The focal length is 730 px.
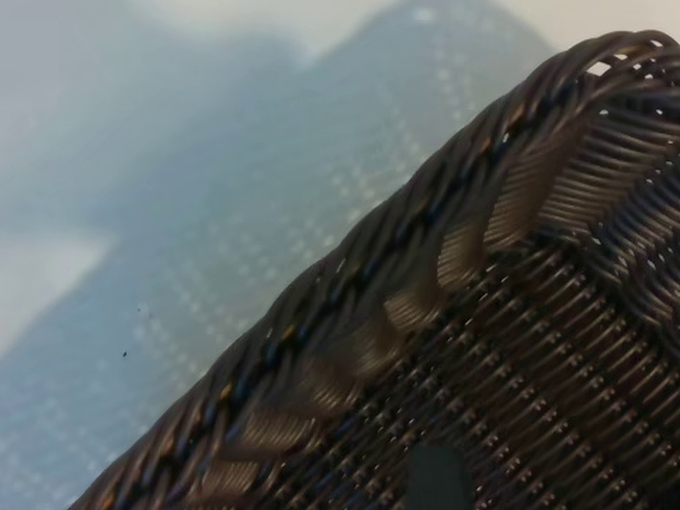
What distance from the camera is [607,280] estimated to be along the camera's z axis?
290 millimetres

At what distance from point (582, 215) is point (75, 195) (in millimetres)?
204

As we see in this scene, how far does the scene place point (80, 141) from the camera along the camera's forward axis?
30.1 centimetres

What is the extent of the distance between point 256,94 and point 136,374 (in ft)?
0.415

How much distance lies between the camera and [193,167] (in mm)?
302

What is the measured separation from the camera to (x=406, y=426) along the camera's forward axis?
0.287 meters

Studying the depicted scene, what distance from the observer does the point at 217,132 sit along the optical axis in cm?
30.2

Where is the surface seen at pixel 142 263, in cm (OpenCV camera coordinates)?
(-8.2, 0.4, 30.3)

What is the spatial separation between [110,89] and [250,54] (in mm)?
60

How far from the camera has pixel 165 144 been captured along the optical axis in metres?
0.302

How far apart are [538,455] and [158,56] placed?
0.224 metres

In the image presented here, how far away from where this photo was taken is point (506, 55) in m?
0.312

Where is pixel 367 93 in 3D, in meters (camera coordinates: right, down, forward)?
(0.012, -0.069, 0.308)

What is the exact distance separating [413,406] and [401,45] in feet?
0.494

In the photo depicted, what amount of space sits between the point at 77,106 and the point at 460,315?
178 millimetres

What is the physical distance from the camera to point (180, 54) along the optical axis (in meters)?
0.301

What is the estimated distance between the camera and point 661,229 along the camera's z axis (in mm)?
266

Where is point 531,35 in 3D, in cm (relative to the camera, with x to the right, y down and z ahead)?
(8.2, -9.4, 31.2)
